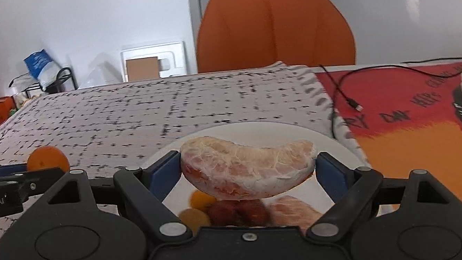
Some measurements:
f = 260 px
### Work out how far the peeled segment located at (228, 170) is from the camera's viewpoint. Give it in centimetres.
Roughly 12 centimetres

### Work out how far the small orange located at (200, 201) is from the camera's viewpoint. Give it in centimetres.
Roughly 19 centimetres

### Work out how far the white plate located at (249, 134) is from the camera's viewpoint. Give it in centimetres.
Roughly 26 centimetres

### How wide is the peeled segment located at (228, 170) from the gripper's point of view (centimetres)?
Roughly 3 centimetres

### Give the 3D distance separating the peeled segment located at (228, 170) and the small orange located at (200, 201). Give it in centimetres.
Roughly 9 centimetres

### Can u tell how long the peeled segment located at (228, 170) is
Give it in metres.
Roughly 0.07 metres

